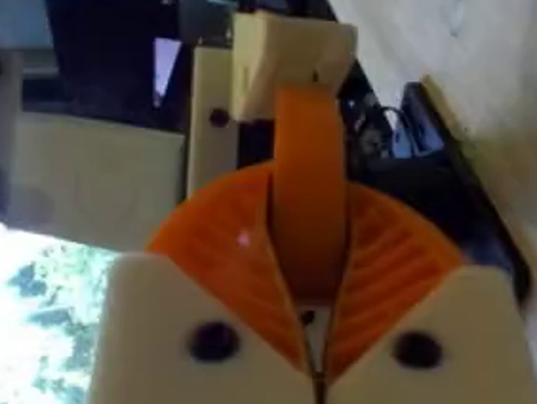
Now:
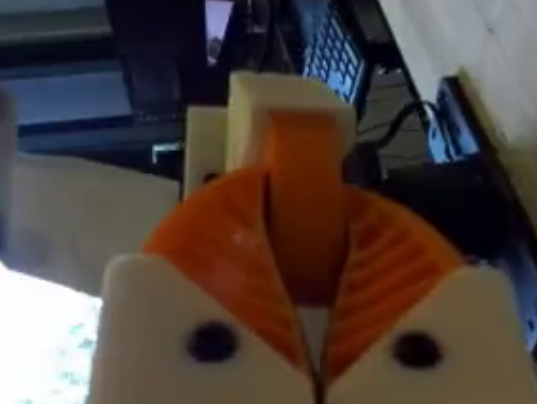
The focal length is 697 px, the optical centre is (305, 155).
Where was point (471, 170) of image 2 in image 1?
[436, 164]
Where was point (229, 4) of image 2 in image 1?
[177, 44]
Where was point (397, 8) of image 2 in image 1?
[359, 28]
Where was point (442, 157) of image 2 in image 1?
[407, 155]
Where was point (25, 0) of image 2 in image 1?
out of view
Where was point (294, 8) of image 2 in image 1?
hidden
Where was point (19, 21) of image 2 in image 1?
out of view
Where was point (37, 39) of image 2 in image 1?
out of view
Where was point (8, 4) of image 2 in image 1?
out of view
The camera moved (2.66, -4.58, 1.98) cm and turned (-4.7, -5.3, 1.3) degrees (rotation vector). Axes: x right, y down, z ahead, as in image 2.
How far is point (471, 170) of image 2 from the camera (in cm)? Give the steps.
Match in image 1: (436, 164)
Lens distortion: small
Corrected for the turn = (436, 164) rotated by (4.7, 5.3, -1.3) degrees = (504, 102)
Disparity in y = 102 − 170 = -68 px
Pixels from centre = 102 − 155 = -53 px
Depth = (focal length × move down − pixels from centre × move ahead) ÷ disparity = (697 × (-4.58) − (-53) × 1.98) ÷ (-68) = (-3192.26 − (-104.94)) ÷ (-68) = -3087.32 ÷ (-68) = 45.4 cm
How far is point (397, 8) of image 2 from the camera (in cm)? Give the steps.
Match in image 1: (359, 28)
Lens distortion: small
Corrected for the turn = (359, 28) rotated by (4.7, 5.3, -1.3) degrees = (423, -36)
Disparity in y = -36 − 8 = -44 px
Pixels from centre = -36 − 155 = -191 px
Depth = (focal length × move down − pixels from centre × move ahead) ÷ disparity = (697 × (-4.58) − (-191) × 1.98) ÷ (-44) = (-3192.26 − (-378.18)) ÷ (-44) = -2814.08 ÷ (-44) = 64.0 cm
